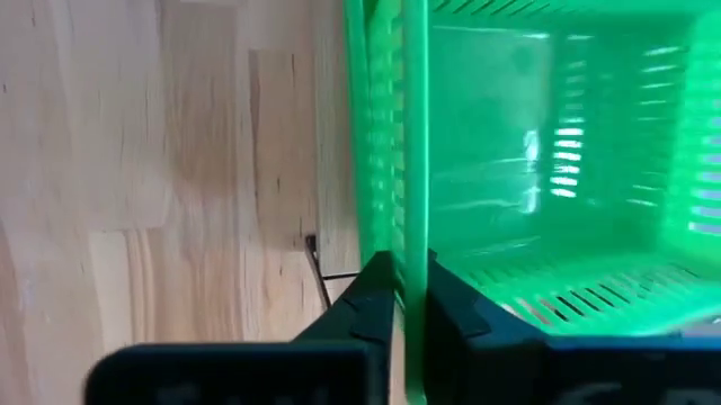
relative depth the point at (74, 371) wrt the point at (498, 313): 152 millimetres
lens-to-point at (491, 357) distance: 52 millimetres
depth reading for the point at (330, 263): 252 millimetres
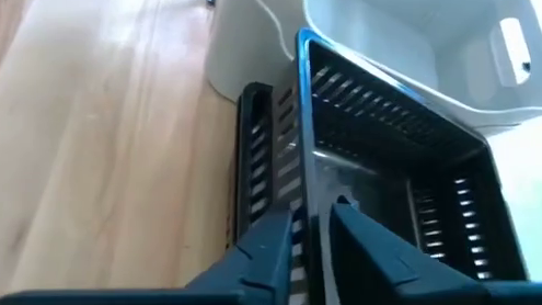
lens-to-point at (110, 213) distance: 217 millimetres
depth reading for the point at (15, 251): 190 millimetres
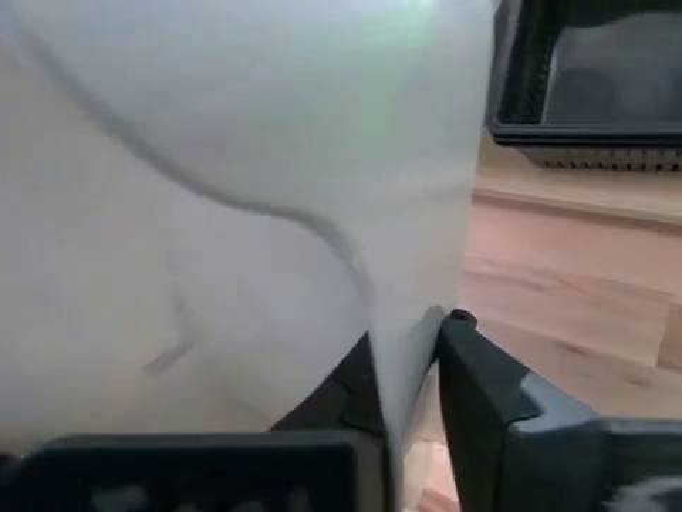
lens-to-point at (523, 258) distance: 315 millimetres
depth reading for the point at (536, 285): 305 millimetres
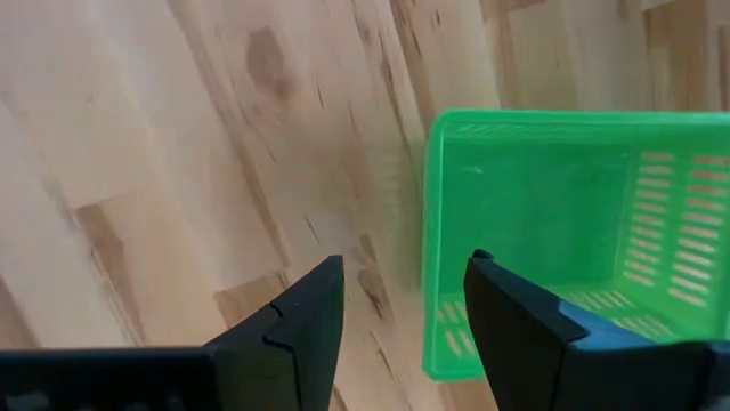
lens-to-point at (700, 277) distance: 207 millimetres
depth reading for the point at (274, 201): 199 millimetres
